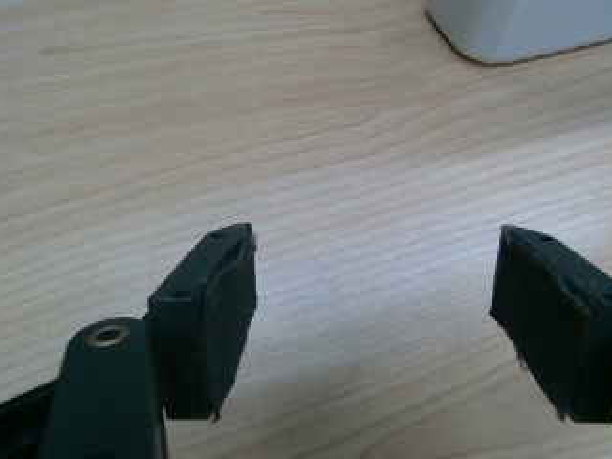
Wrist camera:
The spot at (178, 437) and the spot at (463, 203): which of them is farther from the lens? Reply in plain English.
The more distant is the spot at (463, 203).

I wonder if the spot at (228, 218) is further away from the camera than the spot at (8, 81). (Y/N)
N

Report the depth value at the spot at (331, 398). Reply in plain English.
Roughly 12.9 cm from the viewpoint.

